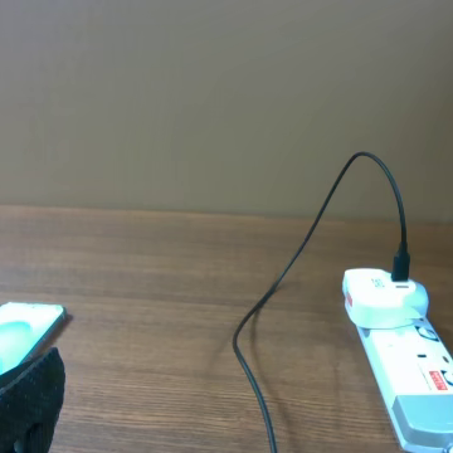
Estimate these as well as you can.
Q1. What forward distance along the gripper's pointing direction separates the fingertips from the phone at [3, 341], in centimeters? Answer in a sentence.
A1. The remaining forward travel before the fingers are even with the phone at [3, 341] is 20.9 centimeters.

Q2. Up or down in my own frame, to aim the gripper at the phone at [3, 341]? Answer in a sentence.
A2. In the gripper's frame, pointing straight at the phone at [3, 341] requires the gripper to move down.

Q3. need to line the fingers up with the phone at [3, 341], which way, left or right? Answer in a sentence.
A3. To center on the phone at [3, 341], the arm must translate left.

